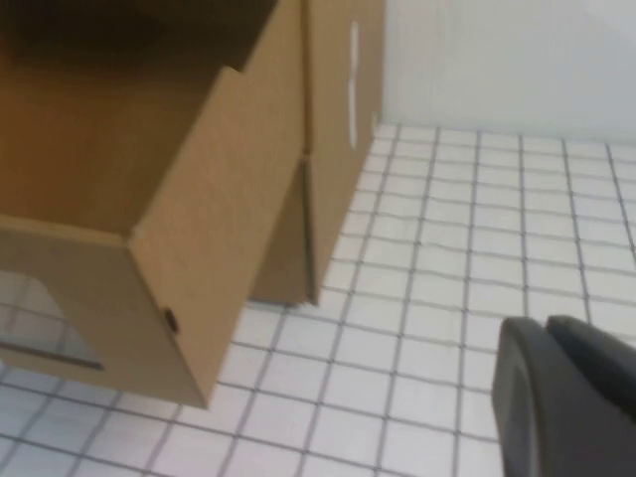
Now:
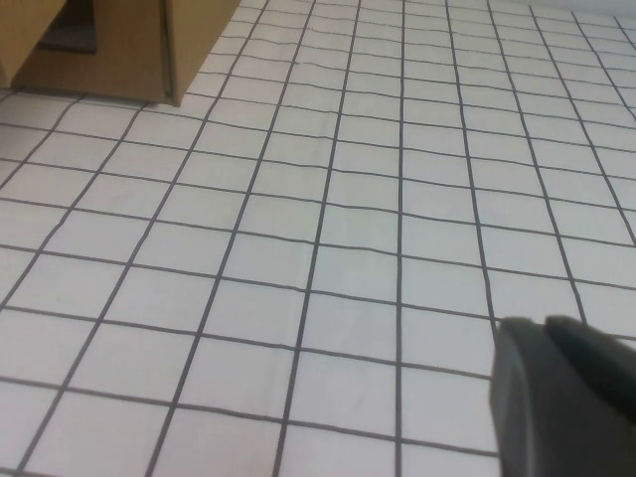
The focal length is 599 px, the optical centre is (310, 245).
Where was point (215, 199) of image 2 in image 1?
[356, 425]
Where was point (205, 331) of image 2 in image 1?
out of view
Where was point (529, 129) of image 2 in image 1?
out of view
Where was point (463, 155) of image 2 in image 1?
hidden
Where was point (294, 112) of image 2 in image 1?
[422, 310]
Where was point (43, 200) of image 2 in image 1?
[212, 427]
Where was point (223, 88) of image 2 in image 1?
[355, 282]
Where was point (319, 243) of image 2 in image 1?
out of view
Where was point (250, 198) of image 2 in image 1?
[388, 423]
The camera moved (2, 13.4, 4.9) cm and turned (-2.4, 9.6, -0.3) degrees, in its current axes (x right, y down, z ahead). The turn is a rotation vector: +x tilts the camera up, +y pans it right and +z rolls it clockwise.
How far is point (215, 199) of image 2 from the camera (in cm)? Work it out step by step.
In image 1: (356, 425)
Lens distortion: small
Corrected for the turn = (356, 425) rotated by (2.4, -9.6, 0.3) degrees = (255, 398)
Parallax in y = 398 - 199 = 199 px
Pixels from centre = 398 - 245 = 153 px
Depth = (focal length * move down - pixels from centre * move ahead) / parallax = (599 * 13.4 - 153 * 4.9) / 199 = (8026.6 - 749.7) / 199 = 7276.9 / 199 = 36.6 cm
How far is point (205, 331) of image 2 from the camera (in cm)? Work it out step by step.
In image 1: out of view, so can't triangulate
Depth ~ 28.8 cm
